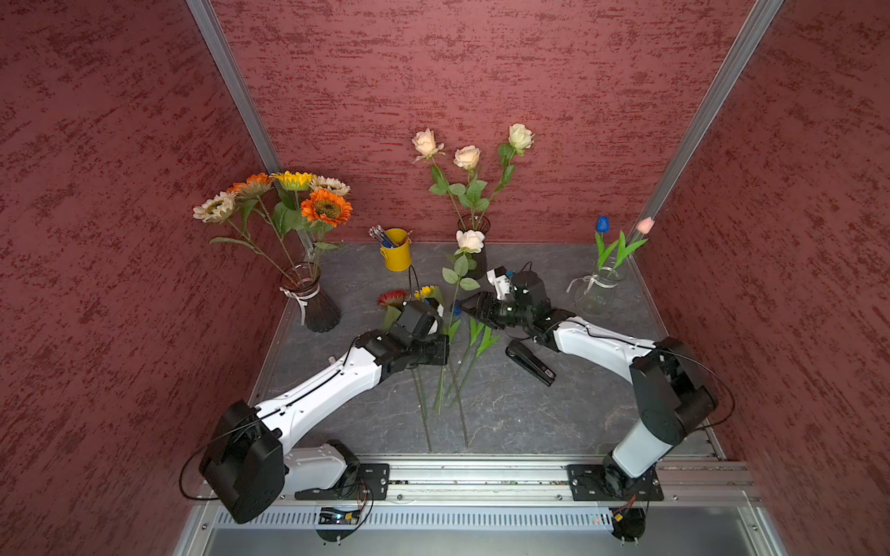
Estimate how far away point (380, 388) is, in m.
0.896
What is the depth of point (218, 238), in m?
0.754
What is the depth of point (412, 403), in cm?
87.0
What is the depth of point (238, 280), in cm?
87.9
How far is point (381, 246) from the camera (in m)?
1.075
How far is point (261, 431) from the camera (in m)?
0.438
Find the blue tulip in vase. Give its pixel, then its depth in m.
(602, 222), 0.882 m
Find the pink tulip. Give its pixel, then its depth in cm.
(626, 248), 92.0 cm
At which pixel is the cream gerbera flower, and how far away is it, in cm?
(320, 182), 79.8 cm
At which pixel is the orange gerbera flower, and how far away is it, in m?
(257, 185), 0.746 m
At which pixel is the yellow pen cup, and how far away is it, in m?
(398, 258), 1.108 m
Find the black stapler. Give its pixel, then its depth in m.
(516, 350), 0.919 m
